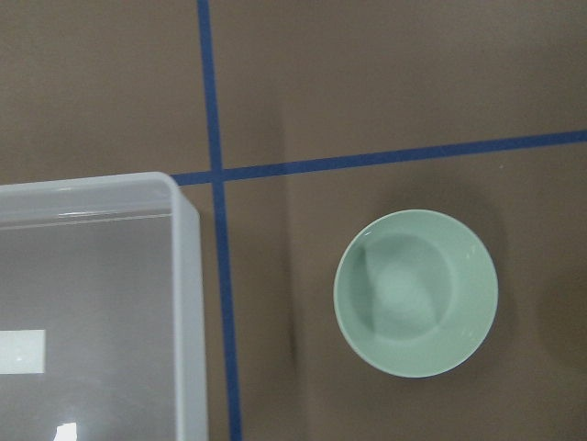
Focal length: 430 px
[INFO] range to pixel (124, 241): 35.0 cm.
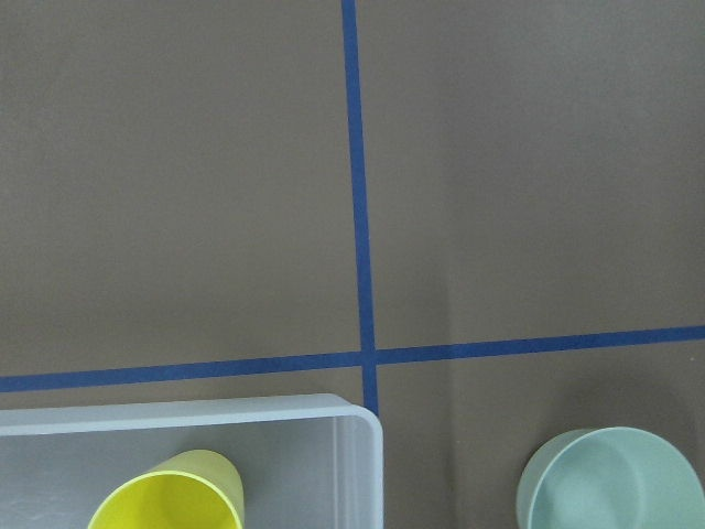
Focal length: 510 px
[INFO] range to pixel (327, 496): 33.7 cm.
